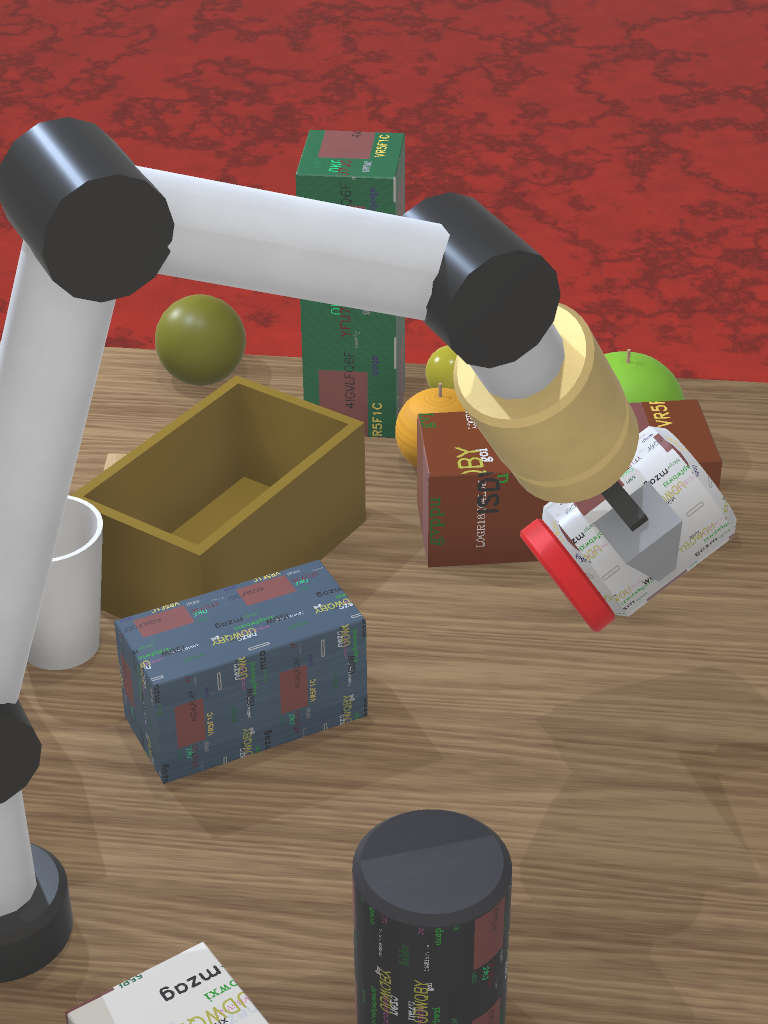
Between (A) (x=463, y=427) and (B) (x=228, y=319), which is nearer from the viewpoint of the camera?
(A) (x=463, y=427)

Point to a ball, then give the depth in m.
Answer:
[200,340], 1.383 m

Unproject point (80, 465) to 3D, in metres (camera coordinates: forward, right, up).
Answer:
(1.344, -0.212, 0.032)

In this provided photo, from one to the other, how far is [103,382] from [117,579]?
0.284 metres

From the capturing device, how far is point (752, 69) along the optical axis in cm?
403.4

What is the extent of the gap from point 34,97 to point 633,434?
3.213m

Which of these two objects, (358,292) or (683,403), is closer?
(358,292)

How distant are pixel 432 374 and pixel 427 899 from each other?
59.0cm

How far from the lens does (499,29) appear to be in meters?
4.219

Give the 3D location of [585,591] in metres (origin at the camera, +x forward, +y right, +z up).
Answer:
(1.020, 0.107, -0.042)

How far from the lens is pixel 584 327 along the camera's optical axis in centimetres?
89.7

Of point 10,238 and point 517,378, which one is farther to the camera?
point 10,238

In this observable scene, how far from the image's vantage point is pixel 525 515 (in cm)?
122.8

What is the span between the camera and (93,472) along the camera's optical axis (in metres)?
1.337

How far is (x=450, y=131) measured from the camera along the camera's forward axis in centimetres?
379.8

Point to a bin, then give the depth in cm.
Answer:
(219,483), 130.3 cm

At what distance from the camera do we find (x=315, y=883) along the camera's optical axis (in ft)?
3.363

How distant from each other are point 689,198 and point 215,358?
2321mm

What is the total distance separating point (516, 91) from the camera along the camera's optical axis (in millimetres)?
3951
